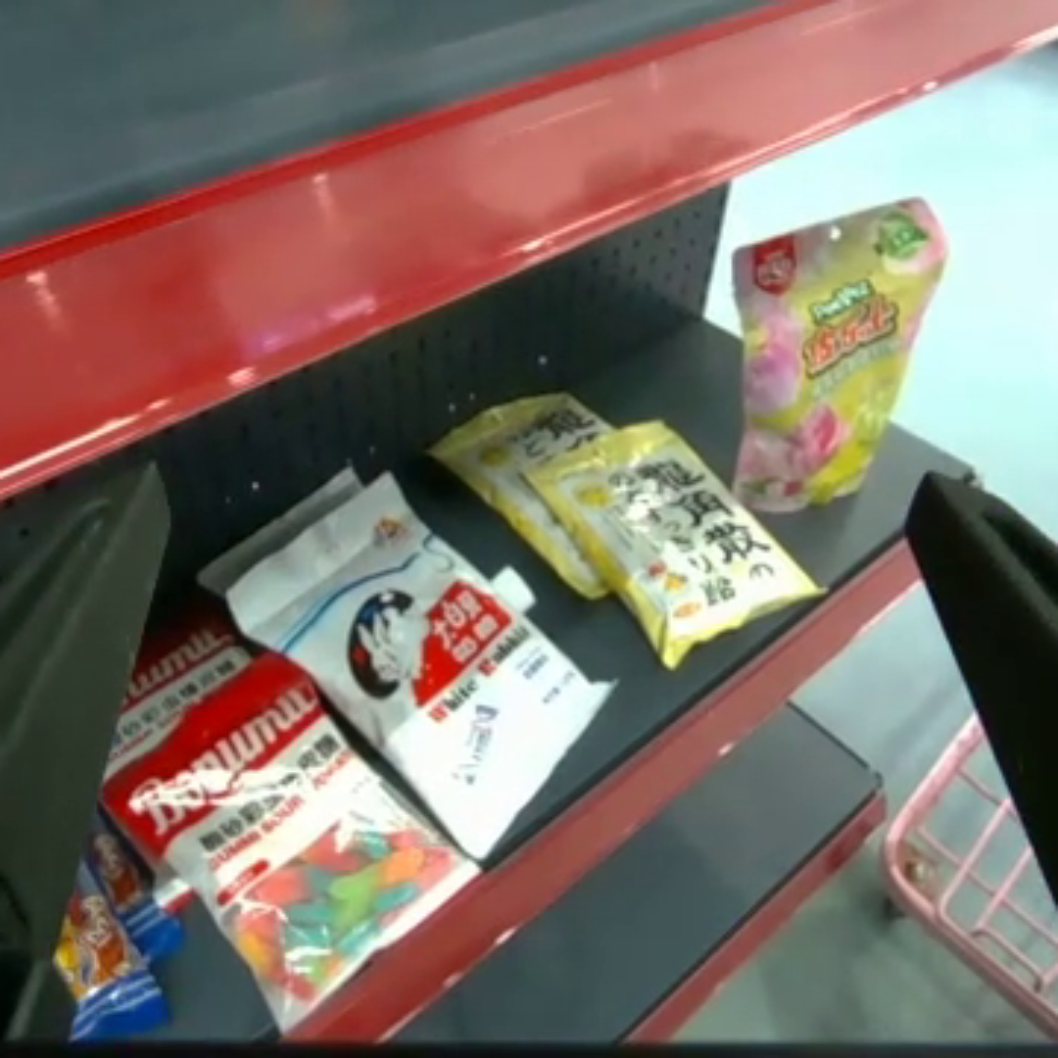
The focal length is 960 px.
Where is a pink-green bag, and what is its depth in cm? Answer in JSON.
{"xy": [844, 351], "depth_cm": 64.4}
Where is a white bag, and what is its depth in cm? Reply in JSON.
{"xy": [412, 662], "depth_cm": 56.0}
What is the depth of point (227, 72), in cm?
23.4
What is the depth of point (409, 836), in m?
0.514
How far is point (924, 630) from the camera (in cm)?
114.9
